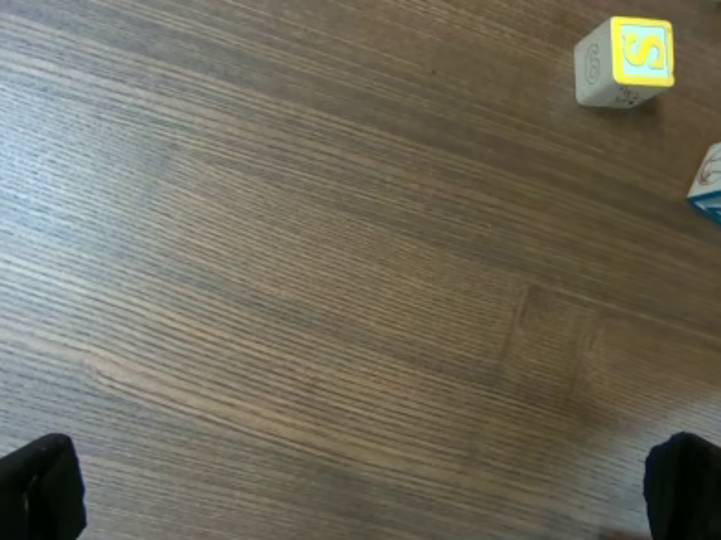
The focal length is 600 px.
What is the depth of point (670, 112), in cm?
29.0
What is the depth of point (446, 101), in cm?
26.8
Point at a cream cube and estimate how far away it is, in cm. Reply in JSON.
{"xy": [624, 57], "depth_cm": 25.3}
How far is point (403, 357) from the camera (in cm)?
25.4
